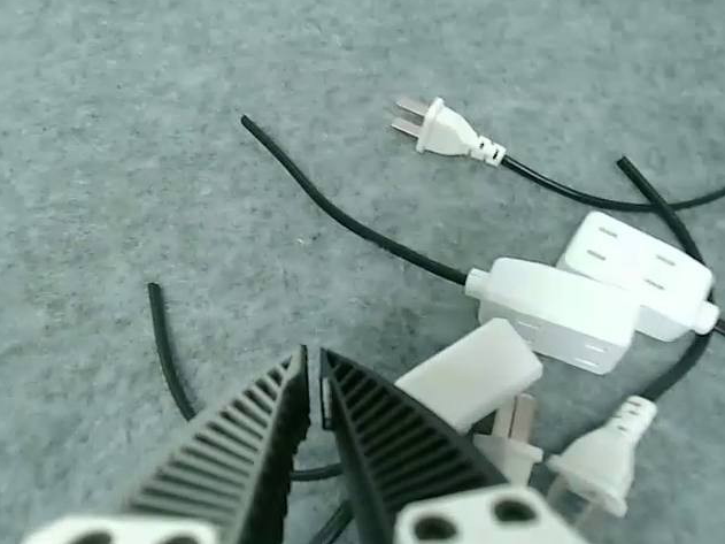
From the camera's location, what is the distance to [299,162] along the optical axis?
0.241m

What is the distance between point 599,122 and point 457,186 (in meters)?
0.081

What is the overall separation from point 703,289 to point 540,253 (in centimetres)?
5.8

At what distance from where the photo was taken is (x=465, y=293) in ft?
0.652

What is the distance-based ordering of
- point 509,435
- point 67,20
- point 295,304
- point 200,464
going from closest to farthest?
point 200,464 < point 509,435 < point 295,304 < point 67,20

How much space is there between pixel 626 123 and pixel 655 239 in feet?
0.272

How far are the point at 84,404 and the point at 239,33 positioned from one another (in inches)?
8.07

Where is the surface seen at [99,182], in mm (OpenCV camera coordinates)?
(-119, -41, 236)

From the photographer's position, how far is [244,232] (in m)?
0.223

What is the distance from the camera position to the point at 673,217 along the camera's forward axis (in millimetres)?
218

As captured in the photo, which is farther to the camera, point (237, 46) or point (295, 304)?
point (237, 46)

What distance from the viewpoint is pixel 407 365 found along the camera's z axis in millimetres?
194

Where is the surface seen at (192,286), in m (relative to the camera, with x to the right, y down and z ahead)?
(-0.069, 0.006, 0.211)

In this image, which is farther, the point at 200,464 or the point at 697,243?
the point at 697,243

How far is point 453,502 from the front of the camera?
0.072 metres

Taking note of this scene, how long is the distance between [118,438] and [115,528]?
0.127 m

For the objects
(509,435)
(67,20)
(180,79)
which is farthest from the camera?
(67,20)

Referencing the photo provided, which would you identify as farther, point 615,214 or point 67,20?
point 67,20

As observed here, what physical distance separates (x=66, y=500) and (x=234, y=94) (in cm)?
19.1

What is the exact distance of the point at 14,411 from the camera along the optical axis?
18.7cm

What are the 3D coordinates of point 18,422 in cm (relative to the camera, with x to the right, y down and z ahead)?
(-12.3, 5.4, 18.5)

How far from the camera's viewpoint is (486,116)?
0.254 metres

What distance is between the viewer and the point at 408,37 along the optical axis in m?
0.282
